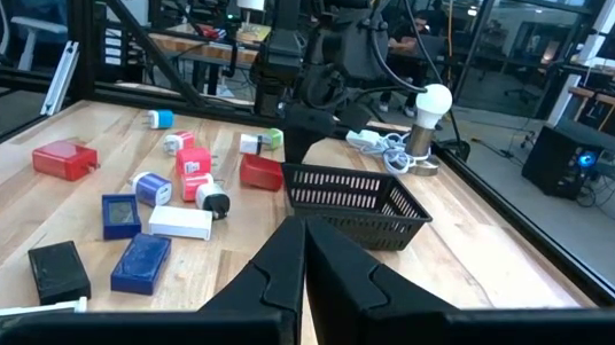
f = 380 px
Q: Ignoring the half of the frame that the blue clock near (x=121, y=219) is in, which half remains to look at, right or left?
A: right
Q: If the centre marker had to be moved to sit on the blue clock, should the marker go left or right?
A: left
Q: Is a small rightward camera yaw a good way to centre the white box near (x=174, y=221)?
A: no
Q: In a left-to-right mirrored copy of this picture, which half holds the blue block near (x=135, y=272): right or left?
A: right
